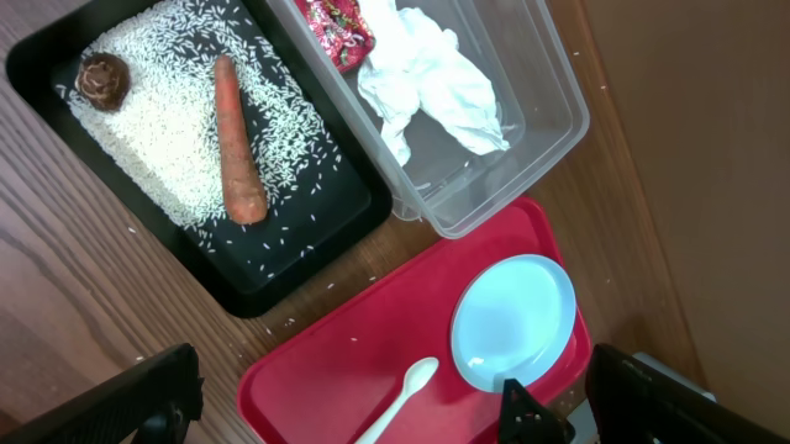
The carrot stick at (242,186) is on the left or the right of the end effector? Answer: Left
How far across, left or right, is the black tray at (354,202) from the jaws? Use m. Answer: Left 0.04m
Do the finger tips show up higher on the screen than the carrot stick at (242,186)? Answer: No
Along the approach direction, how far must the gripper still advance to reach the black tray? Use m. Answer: 0.31m
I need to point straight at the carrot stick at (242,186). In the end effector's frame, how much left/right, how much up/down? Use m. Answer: Left 0.13m / down 0.05m
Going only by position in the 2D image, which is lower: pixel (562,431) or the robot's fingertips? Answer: Pixel (562,431)
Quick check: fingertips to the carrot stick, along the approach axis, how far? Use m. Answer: 0.25m
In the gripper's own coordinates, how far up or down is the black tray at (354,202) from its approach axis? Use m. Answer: Down 0.09m
